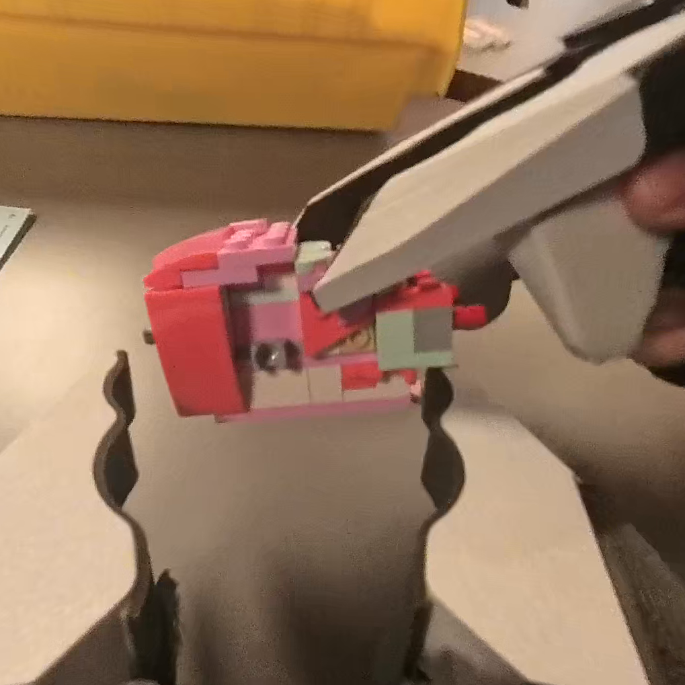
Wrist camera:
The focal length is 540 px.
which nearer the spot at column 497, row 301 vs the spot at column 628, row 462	spot at column 497, row 301
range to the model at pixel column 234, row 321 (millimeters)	116
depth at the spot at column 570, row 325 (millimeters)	124
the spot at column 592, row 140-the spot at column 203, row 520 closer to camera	spot at column 592, row 140
